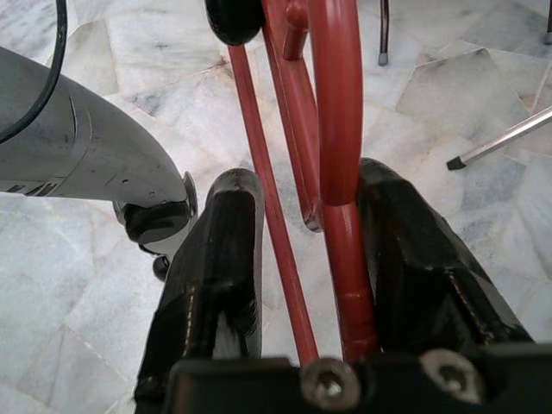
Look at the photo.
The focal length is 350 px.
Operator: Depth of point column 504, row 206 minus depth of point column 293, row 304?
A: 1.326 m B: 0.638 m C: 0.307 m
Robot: B
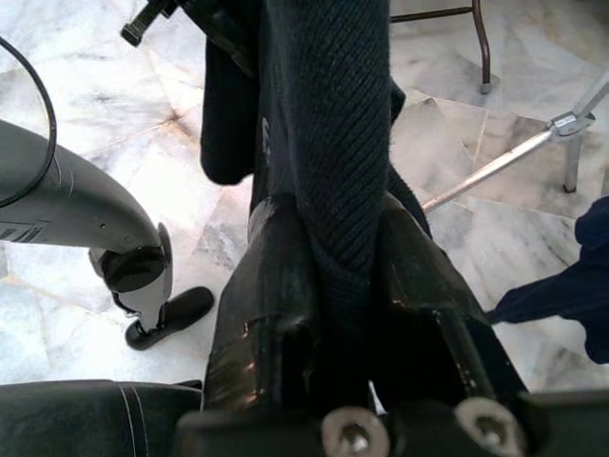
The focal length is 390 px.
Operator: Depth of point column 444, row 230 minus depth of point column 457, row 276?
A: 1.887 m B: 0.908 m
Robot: B
